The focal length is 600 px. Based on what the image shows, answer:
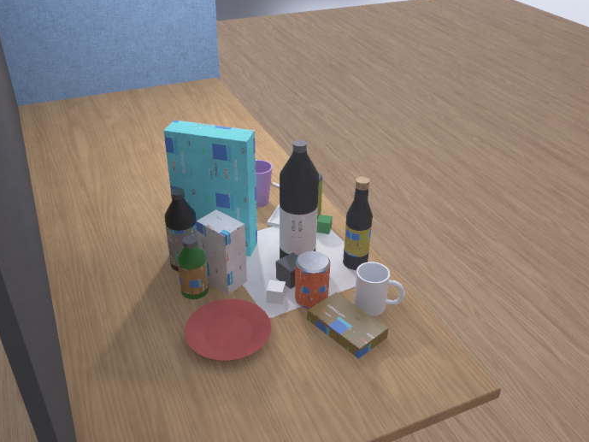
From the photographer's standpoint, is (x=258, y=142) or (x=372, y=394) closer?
(x=372, y=394)

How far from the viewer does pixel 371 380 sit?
3.799 ft

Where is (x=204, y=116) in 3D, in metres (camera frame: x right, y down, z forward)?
(-0.317, -0.368, 2.126)

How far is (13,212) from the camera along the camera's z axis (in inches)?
34.43

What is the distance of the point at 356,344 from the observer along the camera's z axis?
47.00 inches

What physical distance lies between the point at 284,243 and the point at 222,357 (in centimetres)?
33.5

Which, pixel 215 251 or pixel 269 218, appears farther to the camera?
pixel 269 218

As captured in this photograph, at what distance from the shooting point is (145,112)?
214.8 cm

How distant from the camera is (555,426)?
200.5 centimetres

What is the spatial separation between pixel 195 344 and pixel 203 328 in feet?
0.174

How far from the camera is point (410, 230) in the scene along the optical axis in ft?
9.600

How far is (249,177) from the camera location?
1352mm

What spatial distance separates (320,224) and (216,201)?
0.288 metres

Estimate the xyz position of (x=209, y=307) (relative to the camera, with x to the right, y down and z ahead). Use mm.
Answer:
(-182, 186, 1297)

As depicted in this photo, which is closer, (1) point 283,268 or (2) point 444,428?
(1) point 283,268

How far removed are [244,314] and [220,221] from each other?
207 millimetres

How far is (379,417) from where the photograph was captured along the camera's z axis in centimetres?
108.7
